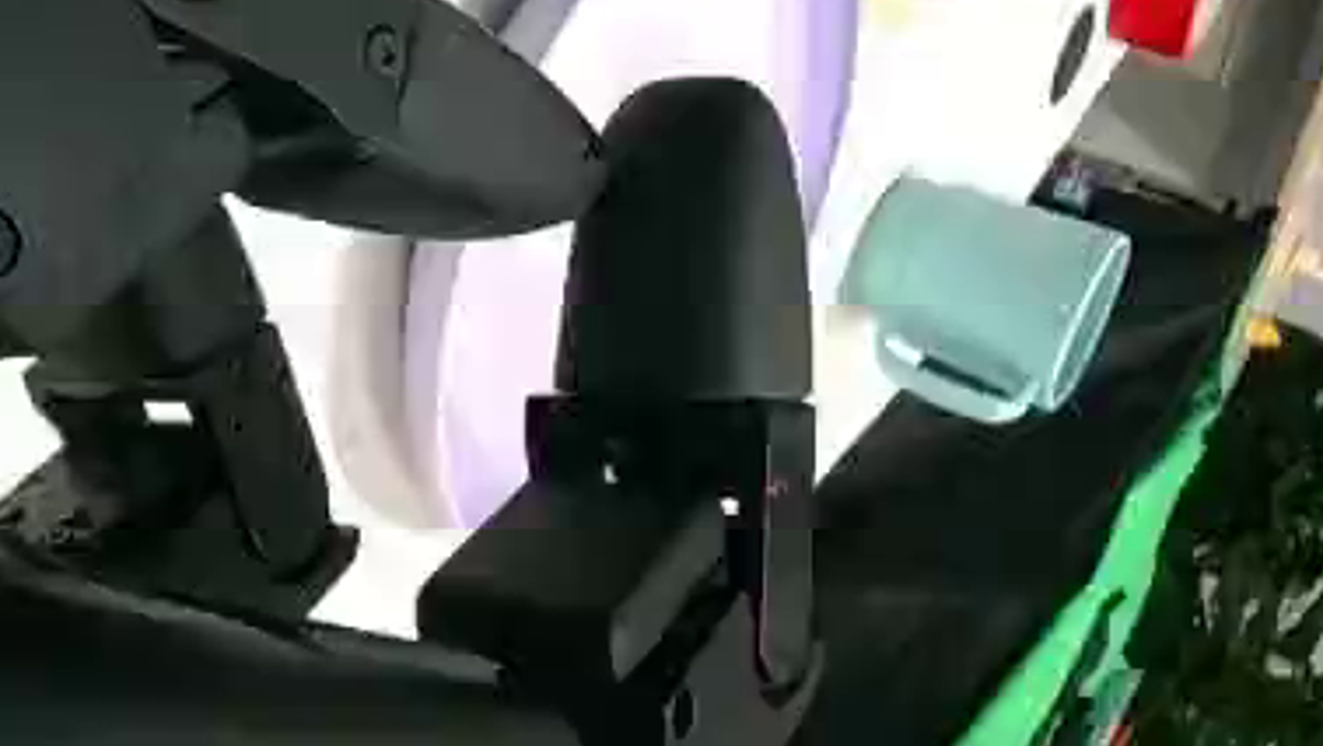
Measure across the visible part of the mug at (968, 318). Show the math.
Physical size ≈ 9.2 cm
Opposite edges: (937, 403), (1014, 199)
Apparent size = √((1014 − 937)² + (403 − 199)²) = 218 px
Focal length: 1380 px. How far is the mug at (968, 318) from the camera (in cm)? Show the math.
Distance = focal length × physical size / apparent size = 1380 × 9.2 / 218 = 58.2 cm
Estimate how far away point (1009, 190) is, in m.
0.771
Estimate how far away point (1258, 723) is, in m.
4.336
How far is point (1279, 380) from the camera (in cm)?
404.4
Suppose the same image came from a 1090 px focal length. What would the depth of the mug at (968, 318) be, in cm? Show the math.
Distance = focal length × physical size / apparent size = 1090 × 9.2 / 218 = 46.0 cm
